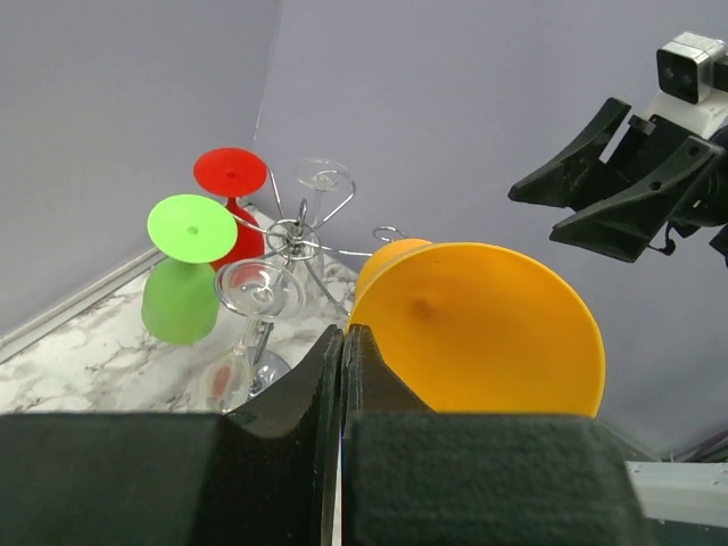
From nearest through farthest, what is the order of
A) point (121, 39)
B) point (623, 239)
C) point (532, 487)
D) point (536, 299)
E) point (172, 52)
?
1. point (532, 487)
2. point (536, 299)
3. point (623, 239)
4. point (121, 39)
5. point (172, 52)

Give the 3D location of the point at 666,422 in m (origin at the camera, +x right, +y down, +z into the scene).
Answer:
(0.567, 0.273, 0.840)

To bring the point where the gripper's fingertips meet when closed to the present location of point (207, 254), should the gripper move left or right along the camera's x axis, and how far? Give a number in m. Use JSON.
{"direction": "left", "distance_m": 0.133}

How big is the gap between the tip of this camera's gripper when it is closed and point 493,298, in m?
0.065

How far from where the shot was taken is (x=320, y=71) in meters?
0.772

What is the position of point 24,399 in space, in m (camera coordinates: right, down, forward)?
(-0.440, 0.154, 0.564)

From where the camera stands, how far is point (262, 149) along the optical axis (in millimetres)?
923

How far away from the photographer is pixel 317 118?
0.826 meters

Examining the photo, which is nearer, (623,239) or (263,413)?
(263,413)

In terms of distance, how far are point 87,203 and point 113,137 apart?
3.97 inches

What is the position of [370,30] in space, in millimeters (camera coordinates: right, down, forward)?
(3, -392, 698)

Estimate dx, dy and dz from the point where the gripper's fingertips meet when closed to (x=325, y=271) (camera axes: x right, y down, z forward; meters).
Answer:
(-0.078, -0.034, 0.752)

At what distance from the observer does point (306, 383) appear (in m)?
0.093

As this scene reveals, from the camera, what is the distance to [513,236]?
0.777 metres

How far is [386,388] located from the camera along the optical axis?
0.090 metres

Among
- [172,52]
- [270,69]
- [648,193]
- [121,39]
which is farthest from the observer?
[270,69]

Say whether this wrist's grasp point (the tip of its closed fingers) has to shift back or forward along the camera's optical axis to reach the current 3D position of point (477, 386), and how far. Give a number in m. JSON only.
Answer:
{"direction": "forward", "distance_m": 0.036}

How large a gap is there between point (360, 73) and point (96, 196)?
45.1cm

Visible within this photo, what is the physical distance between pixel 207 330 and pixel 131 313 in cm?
26.9

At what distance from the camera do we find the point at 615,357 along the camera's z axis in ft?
2.669

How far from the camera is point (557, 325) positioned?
159 millimetres

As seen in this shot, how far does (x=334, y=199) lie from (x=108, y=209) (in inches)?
16.10

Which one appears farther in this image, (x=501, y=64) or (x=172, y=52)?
(x=501, y=64)

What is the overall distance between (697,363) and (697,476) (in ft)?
1.111

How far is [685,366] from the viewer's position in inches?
29.97

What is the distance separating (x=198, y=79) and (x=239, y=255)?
322 millimetres

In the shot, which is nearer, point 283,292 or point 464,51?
point 283,292
